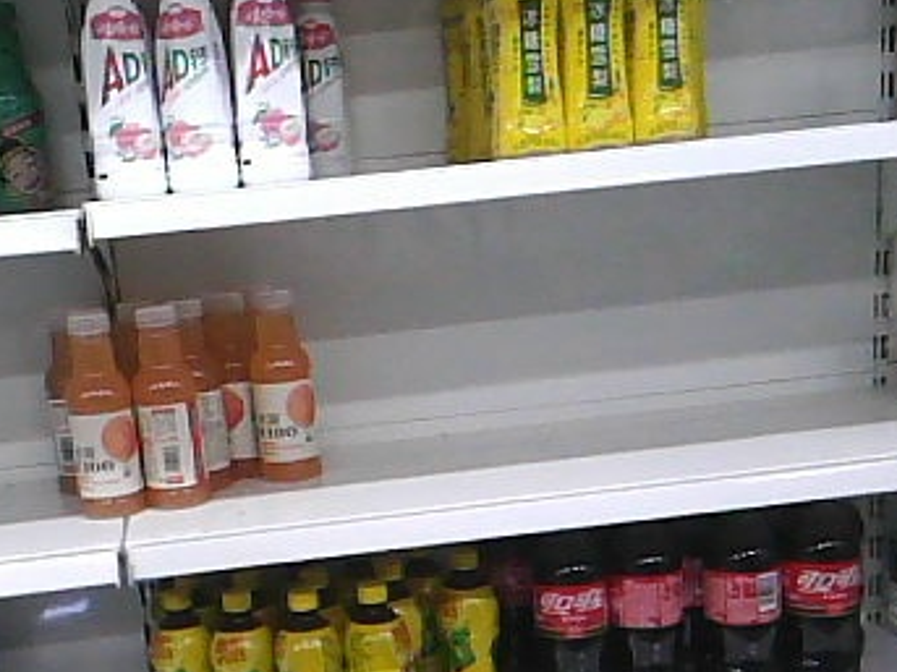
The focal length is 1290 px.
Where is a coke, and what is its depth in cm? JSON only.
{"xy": [574, 592], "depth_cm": 134.2}
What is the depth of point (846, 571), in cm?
133.8
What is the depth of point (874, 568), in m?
1.560
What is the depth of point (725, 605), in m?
1.348
